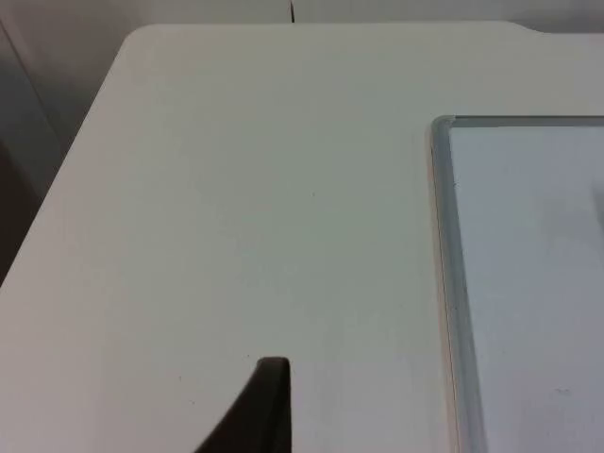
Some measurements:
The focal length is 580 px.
> For this image, determine the depth of the point at (x=487, y=208). No need to be exact.
52 centimetres
> Compared with the point at (x=190, y=250), is the point at (x=571, y=49) closer to the camera? (yes/no)
No
> What's the spatial distance between the point at (x=26, y=394) and the point at (x=571, y=49)? No need to be exact.
66 centimetres
> What's the camera's distance to the point at (x=332, y=188)? No need to be exact.
54 centimetres
> camera to the point at (x=26, y=394) distance pls
No need to be exact.
42 centimetres
> Tell me how far into the scene the point at (x=323, y=284) sits, measured from the camera. No need to be exact.
47 centimetres
